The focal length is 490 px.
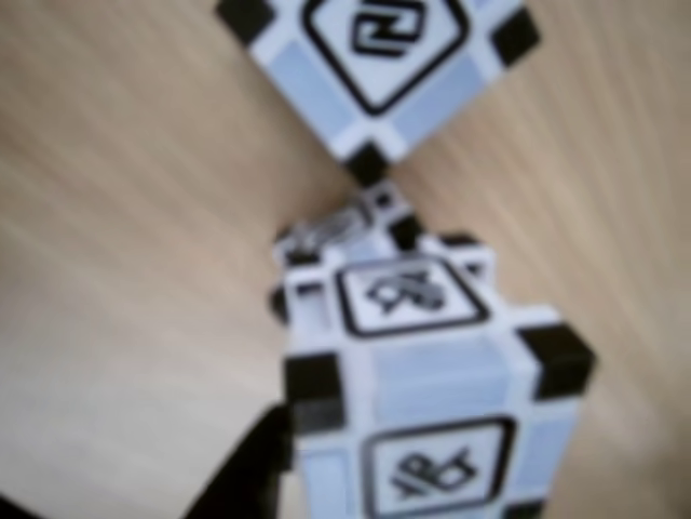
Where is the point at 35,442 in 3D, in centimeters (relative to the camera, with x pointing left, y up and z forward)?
(16.9, -11.1, 21.5)

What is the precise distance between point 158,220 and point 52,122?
56 mm

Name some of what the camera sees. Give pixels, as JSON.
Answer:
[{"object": "lone cube", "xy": [377, 61]}]

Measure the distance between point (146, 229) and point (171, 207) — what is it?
0.014 metres

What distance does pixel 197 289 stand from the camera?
183 millimetres

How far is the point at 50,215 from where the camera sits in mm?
165

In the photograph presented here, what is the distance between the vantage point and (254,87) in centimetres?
15.1

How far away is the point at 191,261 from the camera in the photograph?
6.96 inches

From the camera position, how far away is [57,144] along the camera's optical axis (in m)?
0.154

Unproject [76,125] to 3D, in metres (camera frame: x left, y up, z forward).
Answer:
(0.092, 0.043, 0.152)

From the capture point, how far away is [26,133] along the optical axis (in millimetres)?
149

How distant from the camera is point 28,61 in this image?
0.137 metres

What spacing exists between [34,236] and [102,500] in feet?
0.583

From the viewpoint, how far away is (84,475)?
230 mm
